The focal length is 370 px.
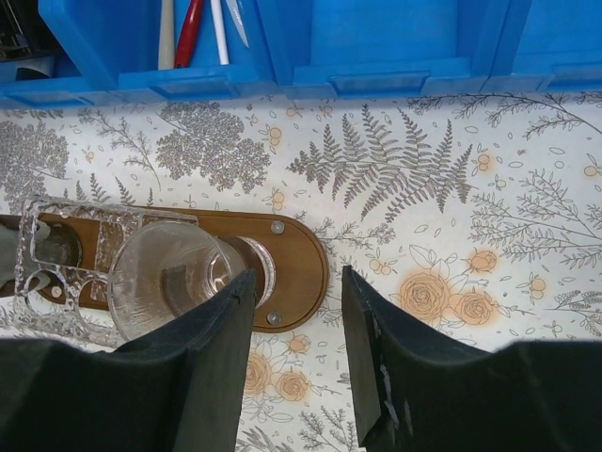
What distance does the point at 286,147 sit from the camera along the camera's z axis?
0.340m

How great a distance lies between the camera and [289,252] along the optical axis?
0.309m

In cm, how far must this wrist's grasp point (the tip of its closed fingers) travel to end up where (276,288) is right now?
16.6

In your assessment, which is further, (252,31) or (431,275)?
(431,275)

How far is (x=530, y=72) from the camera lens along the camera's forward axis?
24.7 cm

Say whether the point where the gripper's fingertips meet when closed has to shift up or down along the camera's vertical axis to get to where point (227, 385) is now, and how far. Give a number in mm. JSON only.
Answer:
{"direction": "down", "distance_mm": 21}

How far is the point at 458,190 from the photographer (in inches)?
12.08

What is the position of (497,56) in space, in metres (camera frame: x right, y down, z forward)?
(0.128, -0.114, 0.239)

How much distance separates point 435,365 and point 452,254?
0.927ft

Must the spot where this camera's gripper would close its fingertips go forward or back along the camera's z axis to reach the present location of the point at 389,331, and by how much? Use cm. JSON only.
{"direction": "back", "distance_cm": 6.5}

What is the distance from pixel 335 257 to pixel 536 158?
182mm

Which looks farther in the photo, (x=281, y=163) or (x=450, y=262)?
(x=281, y=163)

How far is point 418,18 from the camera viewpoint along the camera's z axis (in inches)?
12.36

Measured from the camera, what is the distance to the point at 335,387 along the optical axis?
1.065 ft

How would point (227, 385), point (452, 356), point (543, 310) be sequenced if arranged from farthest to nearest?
point (543, 310) > point (227, 385) > point (452, 356)

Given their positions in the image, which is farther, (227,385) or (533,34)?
(533,34)

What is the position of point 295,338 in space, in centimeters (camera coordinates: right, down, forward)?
(-0.5, 9.8, 33.4)

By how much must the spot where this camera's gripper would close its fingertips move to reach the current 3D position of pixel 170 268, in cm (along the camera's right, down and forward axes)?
(-9.2, 0.8, 11.4)

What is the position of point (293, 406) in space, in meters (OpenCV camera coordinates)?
(-0.008, 0.159, 0.332)

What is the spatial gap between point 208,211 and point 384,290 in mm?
169

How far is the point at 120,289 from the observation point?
226mm

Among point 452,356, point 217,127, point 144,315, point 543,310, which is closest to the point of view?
point 452,356

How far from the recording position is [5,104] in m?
0.365

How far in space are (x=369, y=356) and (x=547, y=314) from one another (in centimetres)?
27.2

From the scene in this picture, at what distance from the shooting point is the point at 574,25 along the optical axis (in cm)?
28.8

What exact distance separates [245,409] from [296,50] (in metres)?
0.315

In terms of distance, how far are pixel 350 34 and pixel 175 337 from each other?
323 millimetres
